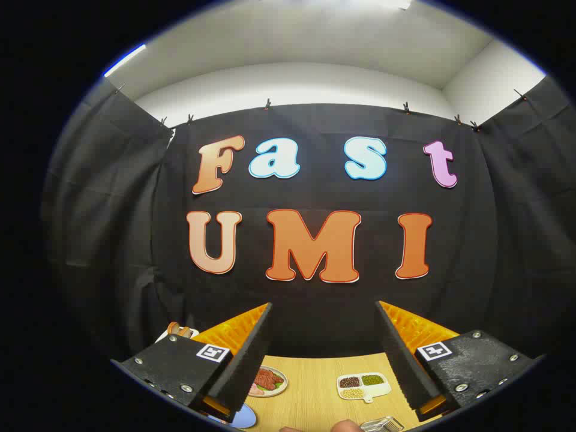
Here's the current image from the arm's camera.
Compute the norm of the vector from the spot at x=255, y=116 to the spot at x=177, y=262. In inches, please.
approximately 36.9 in

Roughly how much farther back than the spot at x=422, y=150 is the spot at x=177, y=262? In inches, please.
approximately 6.6 in

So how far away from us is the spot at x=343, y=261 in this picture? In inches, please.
approximately 26.6 in

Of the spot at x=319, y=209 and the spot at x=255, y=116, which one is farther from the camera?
the spot at x=255, y=116

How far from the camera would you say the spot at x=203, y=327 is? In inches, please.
approximately 31.4 in

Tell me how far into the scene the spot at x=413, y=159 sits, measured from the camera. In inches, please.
approximately 27.8 in

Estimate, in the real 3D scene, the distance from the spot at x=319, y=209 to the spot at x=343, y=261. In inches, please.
approximately 9.6 in

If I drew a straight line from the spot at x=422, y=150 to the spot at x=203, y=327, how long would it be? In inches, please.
approximately 58.2 in

